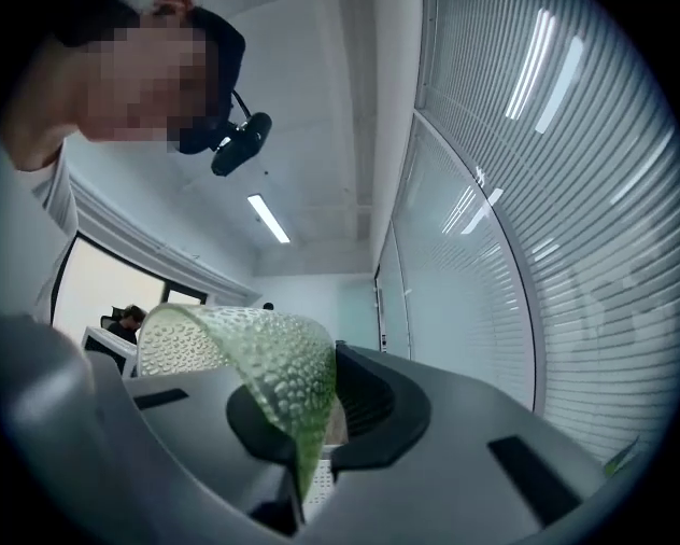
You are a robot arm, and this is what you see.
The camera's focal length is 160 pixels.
When you look at this photo, can you tell me which of the two, pixel (206,291) or pixel (420,203), is positioned farther away from the camera that took it?
Answer:
Pixel (206,291)
Determine the distance from pixel (283,178) to pixel (354,264). In meters, please.
Answer:
2.42 meters
Does the gap between the lens and pixel (193,264) exceed 1 meter? (yes/no)
Answer:
Yes
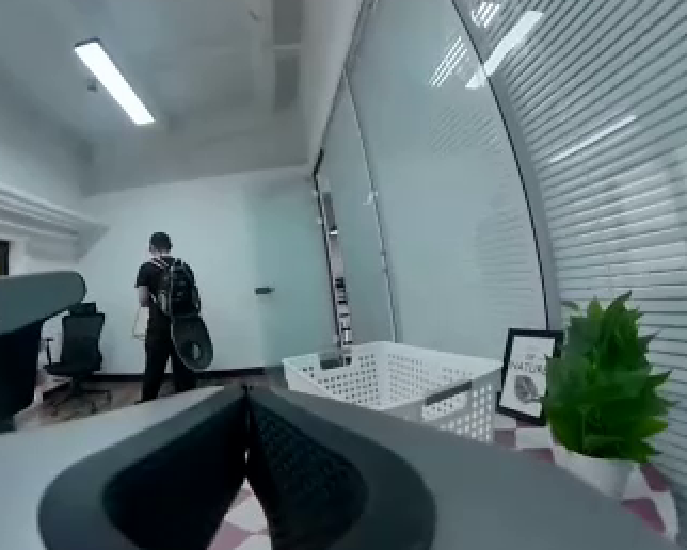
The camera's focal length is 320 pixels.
When you look at this photo, can you tell me which of the two, pixel (227,276) or pixel (163,5), is positioned farther away from the camera that took it?
Answer:
Pixel (227,276)
Determine the distance from pixel (94,378) to pixel (393,58). In meters, please.
Answer:
4.59 meters
Does the gap between the lens and pixel (94,378) exceed 1 meter? (yes/no)
Answer:
Yes
